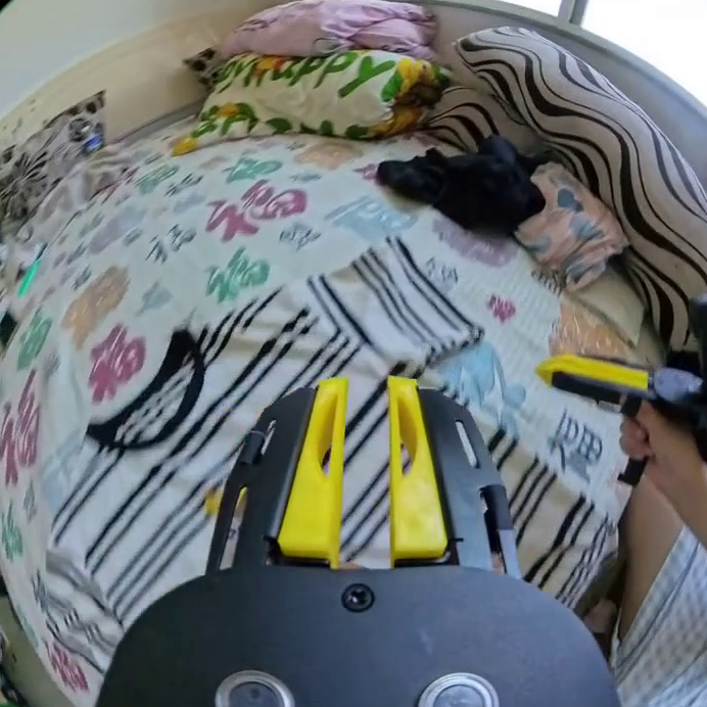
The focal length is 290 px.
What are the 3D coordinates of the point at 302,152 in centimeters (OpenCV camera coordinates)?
(-15.8, -61.4, 75.4)

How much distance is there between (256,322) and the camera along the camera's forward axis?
0.431m

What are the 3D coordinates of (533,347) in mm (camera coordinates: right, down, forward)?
(298, -13, 419)

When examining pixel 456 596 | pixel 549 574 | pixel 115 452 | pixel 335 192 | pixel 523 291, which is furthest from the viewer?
pixel 335 192

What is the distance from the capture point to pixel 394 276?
48.1cm

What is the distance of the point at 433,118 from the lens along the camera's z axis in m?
0.822

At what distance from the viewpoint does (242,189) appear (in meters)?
0.642

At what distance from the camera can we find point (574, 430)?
0.346m

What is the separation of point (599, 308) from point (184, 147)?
4.593 feet

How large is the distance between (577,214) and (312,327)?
1.963ft

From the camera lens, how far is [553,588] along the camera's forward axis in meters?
0.241

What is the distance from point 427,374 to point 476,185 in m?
0.453

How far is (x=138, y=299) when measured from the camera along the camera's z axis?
1.559 feet

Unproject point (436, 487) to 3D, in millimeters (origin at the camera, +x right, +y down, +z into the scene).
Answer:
(23, 37, 71)

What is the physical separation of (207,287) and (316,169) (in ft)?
1.521

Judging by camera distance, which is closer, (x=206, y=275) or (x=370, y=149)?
(x=206, y=275)

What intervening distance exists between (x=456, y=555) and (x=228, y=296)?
1.611 feet

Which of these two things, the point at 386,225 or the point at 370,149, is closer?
the point at 386,225

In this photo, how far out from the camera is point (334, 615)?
0.130 ft

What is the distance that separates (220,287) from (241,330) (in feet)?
0.365

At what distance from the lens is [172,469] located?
325 millimetres

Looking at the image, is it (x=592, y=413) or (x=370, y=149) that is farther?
(x=370, y=149)

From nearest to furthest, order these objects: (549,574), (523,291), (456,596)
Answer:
(456,596) < (549,574) < (523,291)
